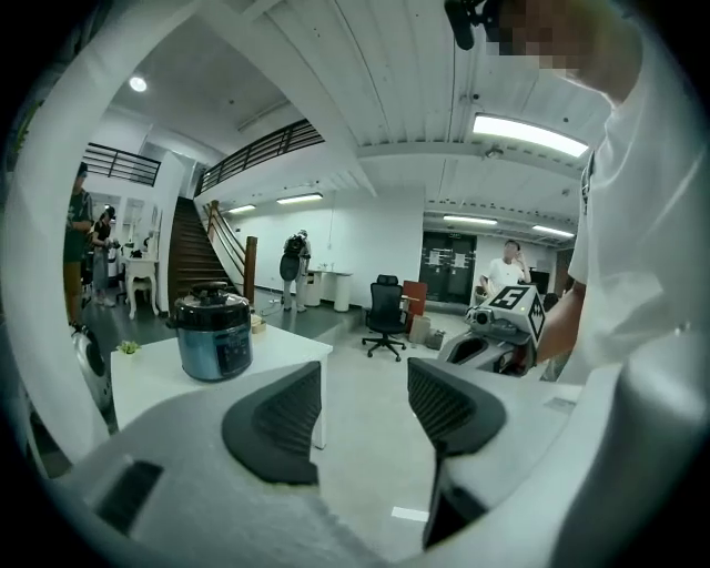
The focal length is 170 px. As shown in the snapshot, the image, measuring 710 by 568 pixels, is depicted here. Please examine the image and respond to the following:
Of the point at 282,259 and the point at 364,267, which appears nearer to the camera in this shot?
the point at 282,259

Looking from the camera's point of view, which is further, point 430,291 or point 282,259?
point 430,291

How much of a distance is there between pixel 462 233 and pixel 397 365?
459.5 centimetres

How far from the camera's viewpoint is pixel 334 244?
3.648 m

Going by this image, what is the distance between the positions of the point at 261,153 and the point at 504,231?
22.542 feet

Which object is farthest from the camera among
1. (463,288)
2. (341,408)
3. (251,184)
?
(463,288)

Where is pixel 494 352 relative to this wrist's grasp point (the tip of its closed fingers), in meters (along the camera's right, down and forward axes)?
(0.162, 0.037, 0.059)

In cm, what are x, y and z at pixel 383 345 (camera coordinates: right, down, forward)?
(34.0, 93.4, 231.3)

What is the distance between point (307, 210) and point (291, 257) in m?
1.790

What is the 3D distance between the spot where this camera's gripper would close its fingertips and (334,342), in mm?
2460

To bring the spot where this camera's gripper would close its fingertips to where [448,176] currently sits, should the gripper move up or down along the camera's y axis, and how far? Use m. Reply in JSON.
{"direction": "up", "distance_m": 1.830}

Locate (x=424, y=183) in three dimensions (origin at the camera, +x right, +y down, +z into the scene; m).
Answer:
(1.219, -1.843, 2.794)

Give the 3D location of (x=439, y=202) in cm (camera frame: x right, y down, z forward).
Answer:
(186.3, -183.1, 347.9)

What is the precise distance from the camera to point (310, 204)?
380.0 cm

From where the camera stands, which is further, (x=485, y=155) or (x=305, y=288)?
(x=305, y=288)

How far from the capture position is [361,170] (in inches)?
90.52

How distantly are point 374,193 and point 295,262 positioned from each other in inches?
78.53

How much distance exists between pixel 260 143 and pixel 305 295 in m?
3.743

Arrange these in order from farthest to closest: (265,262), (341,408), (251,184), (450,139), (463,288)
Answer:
(463,288), (265,262), (251,184), (450,139), (341,408)

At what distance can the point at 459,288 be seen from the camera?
511.5 centimetres

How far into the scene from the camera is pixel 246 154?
3086 mm

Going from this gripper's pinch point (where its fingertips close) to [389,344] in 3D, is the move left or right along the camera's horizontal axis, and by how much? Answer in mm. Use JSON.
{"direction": "right", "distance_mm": 418}

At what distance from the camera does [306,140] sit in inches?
98.22

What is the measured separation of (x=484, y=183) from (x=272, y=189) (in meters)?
4.469

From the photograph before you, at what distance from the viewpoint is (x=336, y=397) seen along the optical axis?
1.355 meters

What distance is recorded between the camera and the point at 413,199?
305.8 cm

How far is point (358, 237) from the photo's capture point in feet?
11.365
